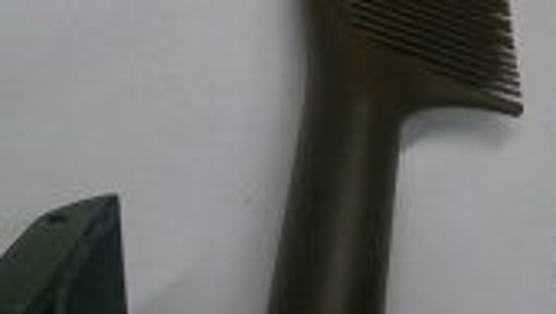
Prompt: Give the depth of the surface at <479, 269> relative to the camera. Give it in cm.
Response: The surface at <479, 269> sits about 13.6 cm away.

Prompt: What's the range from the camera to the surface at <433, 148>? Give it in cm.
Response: Its depth is about 15.0 cm.

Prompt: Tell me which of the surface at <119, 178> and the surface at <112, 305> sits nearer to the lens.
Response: That would be the surface at <112, 305>.

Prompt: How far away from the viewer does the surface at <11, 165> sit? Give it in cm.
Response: It's roughly 13.0 cm from the lens.

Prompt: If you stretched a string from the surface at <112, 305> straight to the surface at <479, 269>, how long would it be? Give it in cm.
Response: Around 7.7 cm, point to point.

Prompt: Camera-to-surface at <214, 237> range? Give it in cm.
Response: The surface at <214, 237> sits about 13.0 cm away.

